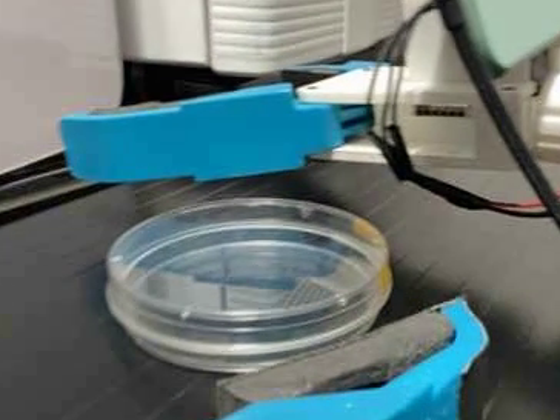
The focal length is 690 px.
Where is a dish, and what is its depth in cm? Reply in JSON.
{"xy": [253, 277], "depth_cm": 23.5}
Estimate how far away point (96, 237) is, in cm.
28.2
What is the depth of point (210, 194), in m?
0.336
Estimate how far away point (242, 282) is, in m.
0.231
